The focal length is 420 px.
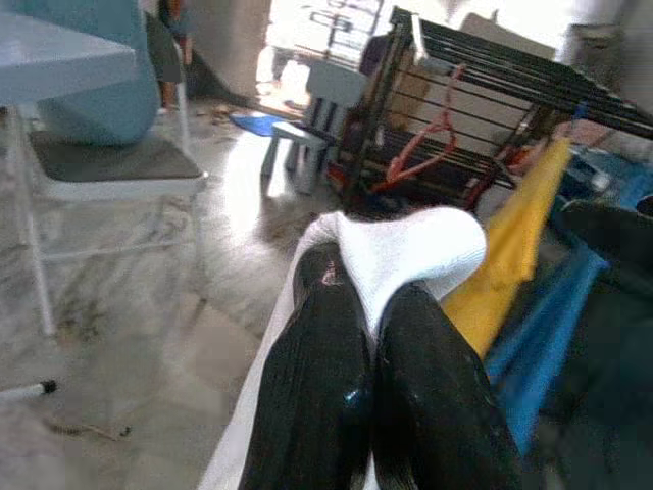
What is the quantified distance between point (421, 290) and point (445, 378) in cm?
1.8

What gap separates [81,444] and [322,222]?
98.4cm

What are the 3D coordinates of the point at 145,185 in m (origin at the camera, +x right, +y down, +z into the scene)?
(-0.437, -0.139, 0.979)

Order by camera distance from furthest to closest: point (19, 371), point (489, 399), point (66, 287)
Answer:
point (66, 287)
point (19, 371)
point (489, 399)

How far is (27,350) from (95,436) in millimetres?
283

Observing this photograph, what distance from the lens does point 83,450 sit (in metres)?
0.83

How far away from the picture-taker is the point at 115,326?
43.08 inches

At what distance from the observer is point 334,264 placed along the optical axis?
3.19 inches

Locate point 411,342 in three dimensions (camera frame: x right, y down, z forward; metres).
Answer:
(0.012, 0.015, 0.064)

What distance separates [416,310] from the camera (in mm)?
69

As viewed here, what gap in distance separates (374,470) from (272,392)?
2.3 centimetres

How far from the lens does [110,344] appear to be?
1039 mm

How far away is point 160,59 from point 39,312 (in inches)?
29.32

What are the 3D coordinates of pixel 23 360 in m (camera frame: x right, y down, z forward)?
(-0.693, 0.262, 0.938)

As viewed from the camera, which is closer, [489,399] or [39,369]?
[489,399]

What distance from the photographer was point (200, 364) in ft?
3.50

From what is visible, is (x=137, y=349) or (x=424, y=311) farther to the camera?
(x=137, y=349)

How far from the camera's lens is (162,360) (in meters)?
1.04

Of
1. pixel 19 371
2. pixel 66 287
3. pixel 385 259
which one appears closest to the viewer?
pixel 385 259

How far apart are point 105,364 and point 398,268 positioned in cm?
109.9

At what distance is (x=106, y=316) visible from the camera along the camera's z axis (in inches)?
43.63

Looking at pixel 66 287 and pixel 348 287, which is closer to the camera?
pixel 348 287

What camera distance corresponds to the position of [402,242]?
0.08 metres
